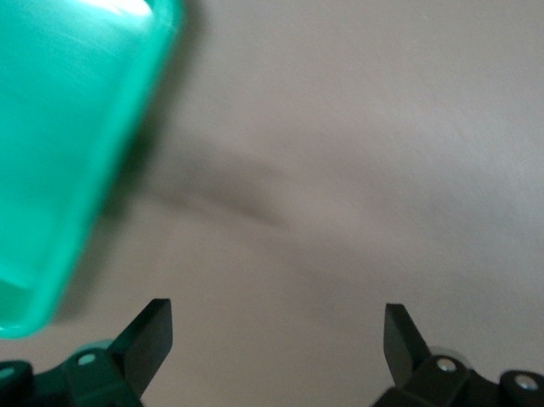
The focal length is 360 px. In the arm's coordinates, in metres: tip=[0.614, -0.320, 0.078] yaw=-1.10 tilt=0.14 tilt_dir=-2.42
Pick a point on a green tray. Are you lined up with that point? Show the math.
Green tray: pixel (90, 27)
Going straight down, the gripper lands at: (281, 250)
Error right in the image ≈ -0.105 m
Error up in the image ≈ 0.143 m
Image right, in the arm's axes = (cos(yaw), sin(yaw)) = (cos(-1.10), sin(-1.10)) = (0.454, -0.891)
Image up, in the arm's axes = (-sin(yaw), cos(yaw)) = (0.891, 0.454)
Move = error right × image right + error up × image up = -0.105 × (0.454, -0.891) + 0.143 × (0.891, 0.454) = (0.080, 0.158) m
Goal = tip + move = (0.614, -0.320) + (0.080, 0.158) = (0.694, -0.162) m
Distance to move = √(0.080² + 0.158²) = 0.177 m
Lined up (within 0.02 m)? 0.177 ≥ 0.02, so no
